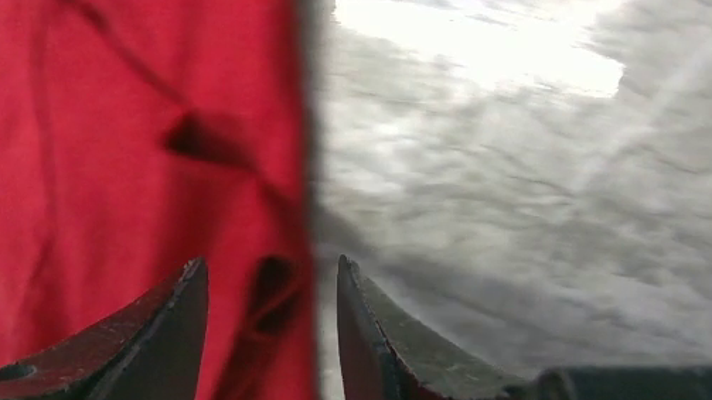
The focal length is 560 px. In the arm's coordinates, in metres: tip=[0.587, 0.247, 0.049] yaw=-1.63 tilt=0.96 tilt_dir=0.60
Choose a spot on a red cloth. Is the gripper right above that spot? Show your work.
Red cloth: pixel (129, 110)
Spot straight below the gripper: (327, 254)
Gap right in the image ≈ -0.084 m
Gap up in the image ≈ 0.042 m
Image right, in the arm's axes = (cos(yaw), sin(yaw)) = (cos(-1.63), sin(-1.63)) = (-0.059, -0.998)
Image up, in the arm's axes = (-sin(yaw), cos(yaw)) = (0.998, -0.059)
Move = gap right × image right + gap up × image up = -0.084 × (-0.059, -0.998) + 0.042 × (0.998, -0.059) = (0.047, 0.081) m
Goal = tip + move = (0.587, 0.247) + (0.047, 0.081) = (0.634, 0.328) m
Length of the move = √(0.047² + 0.081²) = 0.094 m
Lined up (within 0.02 m)? 0.094 ≥ 0.02, so no
